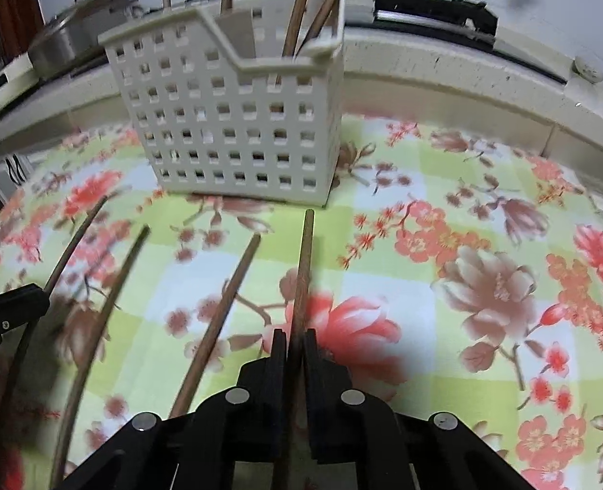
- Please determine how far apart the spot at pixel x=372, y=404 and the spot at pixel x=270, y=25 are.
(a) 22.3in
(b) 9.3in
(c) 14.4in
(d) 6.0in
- (b)
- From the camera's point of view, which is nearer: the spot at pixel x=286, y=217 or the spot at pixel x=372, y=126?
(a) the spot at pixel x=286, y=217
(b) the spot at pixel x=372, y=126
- (a)
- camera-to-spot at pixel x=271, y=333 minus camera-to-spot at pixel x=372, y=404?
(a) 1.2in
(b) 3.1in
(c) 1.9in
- (b)
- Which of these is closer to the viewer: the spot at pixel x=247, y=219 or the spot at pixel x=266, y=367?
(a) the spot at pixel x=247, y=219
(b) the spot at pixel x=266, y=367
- (b)
